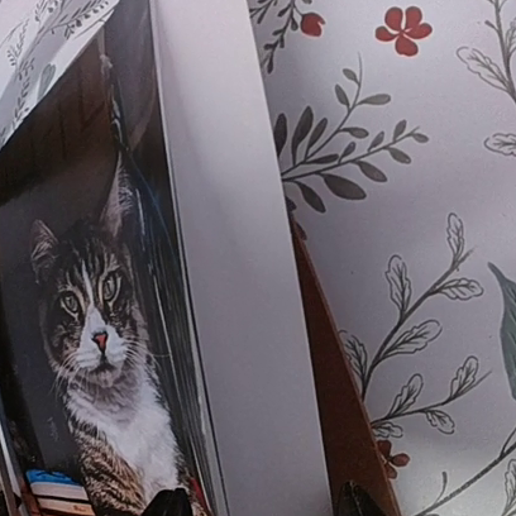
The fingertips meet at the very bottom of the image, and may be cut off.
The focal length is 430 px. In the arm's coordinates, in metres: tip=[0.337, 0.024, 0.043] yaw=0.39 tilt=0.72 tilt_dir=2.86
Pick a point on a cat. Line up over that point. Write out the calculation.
Cat: pixel (92, 326)
Where the gripper would land: (306, 472)
Error right in the picture ≈ -0.112 m
Error up in the picture ≈ 0.035 m
Picture right, in the arm's axes = (cos(yaw), sin(yaw)) = (cos(0.39), sin(0.39)) = (0.925, 0.380)
Picture up, in the arm's axes = (-sin(yaw), cos(yaw)) = (-0.380, 0.925)
Move = error right × picture right + error up × picture up = -0.112 × (0.925, 0.380) + 0.035 × (-0.380, 0.925) = (-0.117, -0.010) m
New position = tip + move = (0.337, 0.024) + (-0.117, -0.010) = (0.220, 0.014) m
Length of the move = √((-0.117)² + (-0.010)²) = 0.117 m
Lined up already (within 0.02 m)? 0.117 ≥ 0.02, so no
